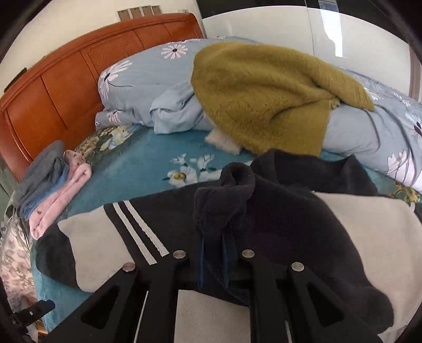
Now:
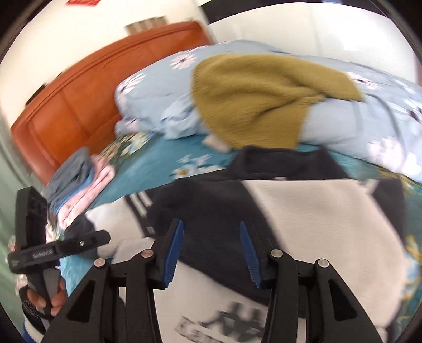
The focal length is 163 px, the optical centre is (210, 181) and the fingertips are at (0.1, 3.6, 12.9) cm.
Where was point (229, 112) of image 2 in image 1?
[242, 106]
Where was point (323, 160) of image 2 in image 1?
[358, 172]
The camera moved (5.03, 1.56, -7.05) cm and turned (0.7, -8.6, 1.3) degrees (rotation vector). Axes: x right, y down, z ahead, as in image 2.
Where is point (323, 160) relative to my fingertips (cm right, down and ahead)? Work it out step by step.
Match in image 1: (358, 172)
Lens distortion: too large to triangulate
Depth by eye ≈ 18.4 cm
Right of the camera ≈ 15.6 cm
Down from the camera ≈ -3.0 cm
Offset = (right, down, depth) − fingertips = (15.6, -3.0, 18.4) − (0.1, 3.6, 12.9) = (15.5, -6.6, 5.5) cm
Is that point where the fingertips would close? no
